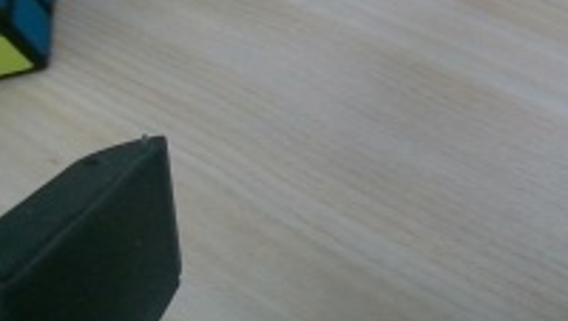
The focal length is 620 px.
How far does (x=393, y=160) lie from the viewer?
14.1cm

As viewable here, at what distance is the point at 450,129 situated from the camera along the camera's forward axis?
5.54 inches

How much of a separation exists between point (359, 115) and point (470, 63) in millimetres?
30

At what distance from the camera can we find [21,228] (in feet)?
0.231

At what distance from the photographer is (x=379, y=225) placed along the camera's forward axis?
135 millimetres

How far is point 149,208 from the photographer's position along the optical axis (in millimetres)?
84

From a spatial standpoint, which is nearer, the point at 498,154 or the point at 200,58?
the point at 498,154

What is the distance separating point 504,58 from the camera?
14.5 cm

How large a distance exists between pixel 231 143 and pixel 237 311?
0.040 meters

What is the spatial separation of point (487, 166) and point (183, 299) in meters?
0.072

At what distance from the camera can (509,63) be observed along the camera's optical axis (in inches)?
5.68

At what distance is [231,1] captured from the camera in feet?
0.570

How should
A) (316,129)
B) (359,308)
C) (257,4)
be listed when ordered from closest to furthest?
(359,308), (316,129), (257,4)

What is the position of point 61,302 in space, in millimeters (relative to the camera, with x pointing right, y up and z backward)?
(-22, -14, -70)

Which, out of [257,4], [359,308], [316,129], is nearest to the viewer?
[359,308]

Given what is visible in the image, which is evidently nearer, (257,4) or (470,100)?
(470,100)

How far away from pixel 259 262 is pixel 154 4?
83 millimetres

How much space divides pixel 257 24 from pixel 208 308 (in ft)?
0.245

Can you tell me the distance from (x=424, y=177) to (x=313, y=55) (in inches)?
1.76

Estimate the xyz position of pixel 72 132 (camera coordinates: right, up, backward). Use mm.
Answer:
(-51, 7, -166)

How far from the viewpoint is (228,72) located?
0.536ft

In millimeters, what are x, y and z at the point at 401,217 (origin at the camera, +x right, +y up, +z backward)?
(26, -13, -135)

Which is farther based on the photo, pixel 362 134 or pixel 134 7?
pixel 134 7
